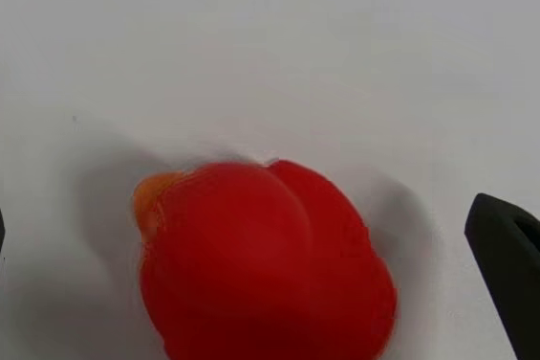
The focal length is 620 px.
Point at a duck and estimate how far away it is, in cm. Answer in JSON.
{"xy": [267, 276], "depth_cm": 10.2}
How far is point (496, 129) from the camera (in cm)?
14.7
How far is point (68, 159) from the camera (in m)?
0.14
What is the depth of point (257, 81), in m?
0.15
